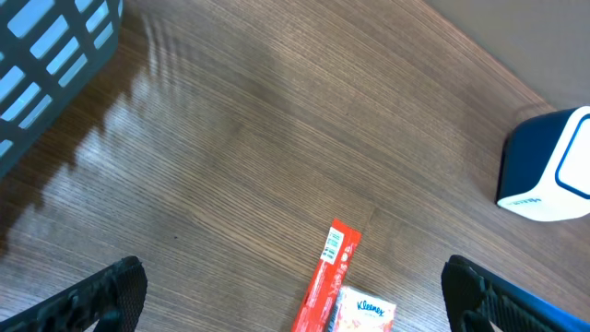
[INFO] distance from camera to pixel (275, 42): 0.317 meters
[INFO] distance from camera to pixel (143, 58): 0.272 meters
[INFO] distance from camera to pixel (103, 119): 0.253 meters
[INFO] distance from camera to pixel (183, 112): 0.275 meters
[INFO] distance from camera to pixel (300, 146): 0.305 meters
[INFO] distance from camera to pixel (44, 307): 0.063 meters
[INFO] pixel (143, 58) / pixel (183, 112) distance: 0.061 meters
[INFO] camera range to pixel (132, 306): 0.088 meters
